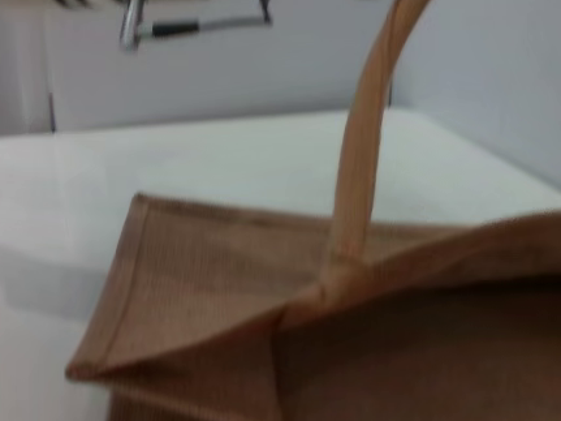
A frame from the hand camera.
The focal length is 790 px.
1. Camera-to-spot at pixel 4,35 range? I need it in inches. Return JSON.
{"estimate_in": 32.2}
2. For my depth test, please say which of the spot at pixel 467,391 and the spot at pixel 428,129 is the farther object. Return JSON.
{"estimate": "spot at pixel 428,129"}
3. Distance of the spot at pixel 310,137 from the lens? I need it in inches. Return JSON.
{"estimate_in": 31.9}
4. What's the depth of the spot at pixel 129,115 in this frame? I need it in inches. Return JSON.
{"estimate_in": 34.4}
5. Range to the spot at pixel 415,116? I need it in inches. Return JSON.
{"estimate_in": 35.0}
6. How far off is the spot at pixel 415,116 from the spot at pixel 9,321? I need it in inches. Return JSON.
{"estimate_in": 21.6}
